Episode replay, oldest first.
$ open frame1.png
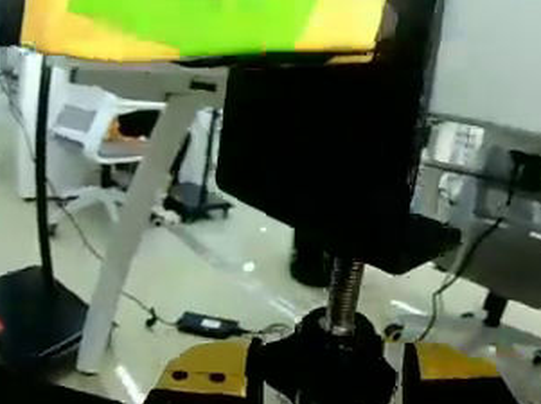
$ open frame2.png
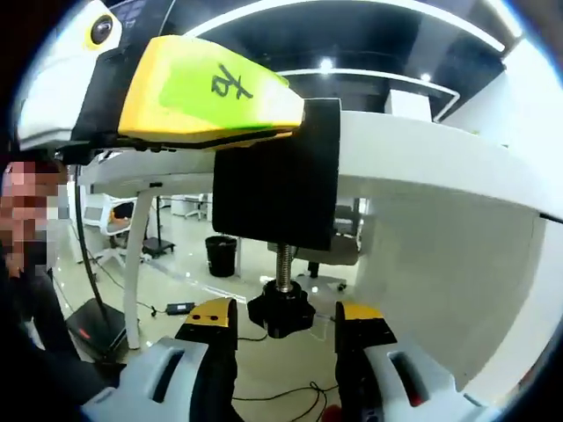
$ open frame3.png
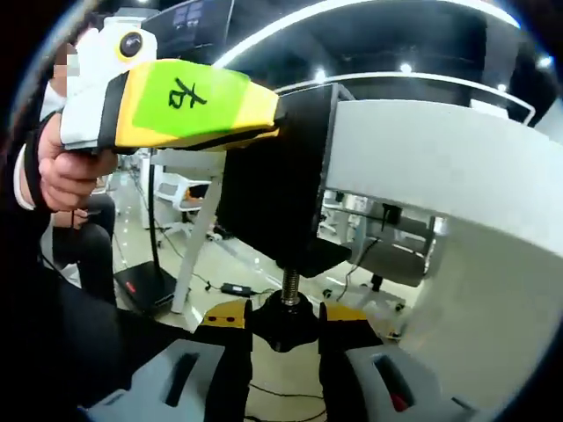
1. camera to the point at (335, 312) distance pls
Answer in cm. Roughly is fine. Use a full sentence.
As far as I can tell, the point at (335, 312) is 9 cm from the camera.
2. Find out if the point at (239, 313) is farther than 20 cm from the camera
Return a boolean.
false
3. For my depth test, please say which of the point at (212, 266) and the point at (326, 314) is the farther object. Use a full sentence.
Seen from the camera, of the point at (212, 266) and the point at (326, 314) the further one is the point at (212, 266).
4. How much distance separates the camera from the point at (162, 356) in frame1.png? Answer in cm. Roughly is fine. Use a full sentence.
The camera sees the point at (162, 356) in frame1.png at a depth of 97 cm.
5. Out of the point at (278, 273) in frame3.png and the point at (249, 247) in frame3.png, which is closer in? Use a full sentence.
Comparing the point at (278, 273) in frame3.png with the point at (249, 247) in frame3.png, the nearer to the camera is the point at (278, 273) in frame3.png.
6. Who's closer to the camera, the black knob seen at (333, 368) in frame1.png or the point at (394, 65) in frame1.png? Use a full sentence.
Of the black knob seen at (333, 368) in frame1.png and the point at (394, 65) in frame1.png, the camera is closer to the point at (394, 65) in frame1.png.
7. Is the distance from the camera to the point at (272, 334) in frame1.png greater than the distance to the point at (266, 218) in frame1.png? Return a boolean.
false
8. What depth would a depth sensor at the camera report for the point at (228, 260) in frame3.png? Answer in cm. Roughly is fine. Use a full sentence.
The point at (228, 260) in frame3.png appears at a camera distance of 142 cm.
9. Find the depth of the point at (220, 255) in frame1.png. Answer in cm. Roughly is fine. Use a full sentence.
Along the camera's viewing axis, the point at (220, 255) in frame1.png is 165 cm out.
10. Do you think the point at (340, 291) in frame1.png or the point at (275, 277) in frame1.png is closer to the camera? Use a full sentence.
Between the point at (340, 291) in frame1.png and the point at (275, 277) in frame1.png, the lens is nearest to the point at (340, 291) in frame1.png.
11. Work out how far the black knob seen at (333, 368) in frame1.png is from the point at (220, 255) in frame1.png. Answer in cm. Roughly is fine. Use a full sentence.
The real-world distance between the black knob seen at (333, 368) in frame1.png and the point at (220, 255) in frame1.png is approximately 159 cm.
